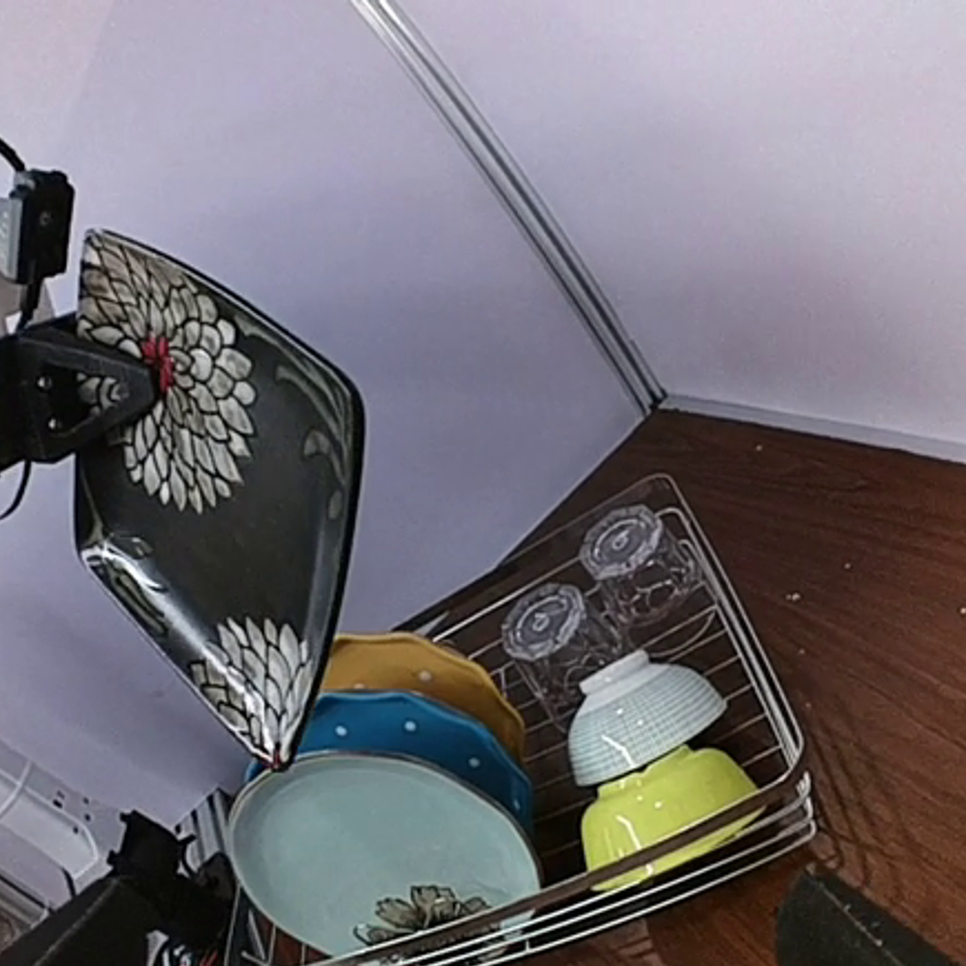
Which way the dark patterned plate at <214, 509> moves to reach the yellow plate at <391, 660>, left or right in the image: right.
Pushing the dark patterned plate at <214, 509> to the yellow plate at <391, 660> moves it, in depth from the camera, farther
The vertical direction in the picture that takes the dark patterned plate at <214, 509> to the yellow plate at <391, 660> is down.
